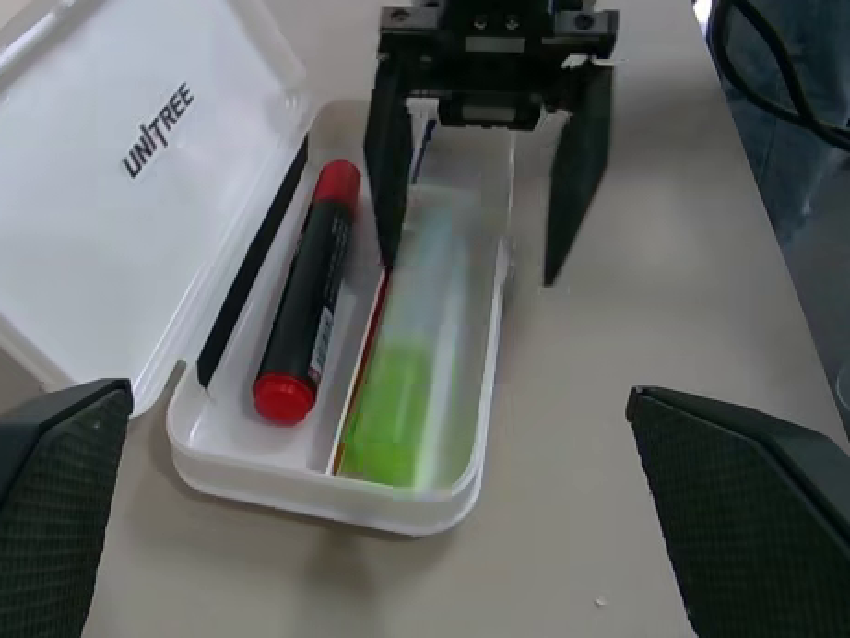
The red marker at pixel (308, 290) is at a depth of twenty-four centimetres.
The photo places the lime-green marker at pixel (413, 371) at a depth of twenty-three centimetres.
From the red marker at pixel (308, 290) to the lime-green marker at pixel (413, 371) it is five centimetres.
